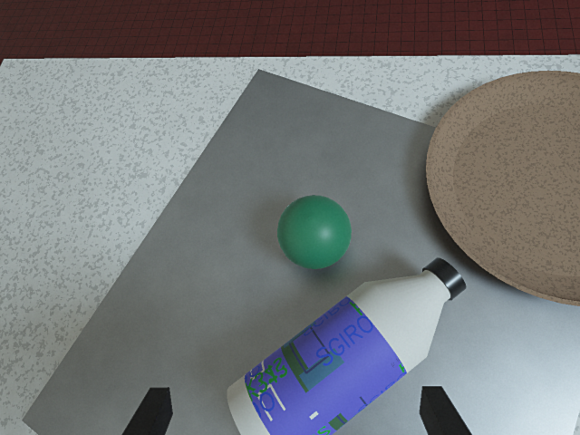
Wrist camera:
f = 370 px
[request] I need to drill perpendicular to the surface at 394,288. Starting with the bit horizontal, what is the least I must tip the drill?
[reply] 47°
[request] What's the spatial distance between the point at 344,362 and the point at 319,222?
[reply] 10 cm
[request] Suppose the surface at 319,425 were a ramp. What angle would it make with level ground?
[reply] 44°
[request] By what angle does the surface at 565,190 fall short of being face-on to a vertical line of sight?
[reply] 0°
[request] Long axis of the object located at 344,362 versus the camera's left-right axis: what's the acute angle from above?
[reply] 36°
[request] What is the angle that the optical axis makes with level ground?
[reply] 67°
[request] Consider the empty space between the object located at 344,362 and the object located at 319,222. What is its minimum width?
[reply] 3 cm
